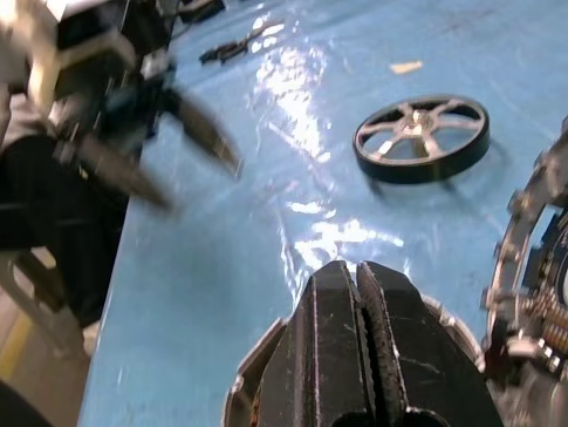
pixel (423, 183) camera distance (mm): 277
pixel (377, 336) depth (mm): 70
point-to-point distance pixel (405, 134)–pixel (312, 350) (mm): 249
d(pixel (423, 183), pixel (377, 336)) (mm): 222
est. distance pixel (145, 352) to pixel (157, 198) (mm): 93
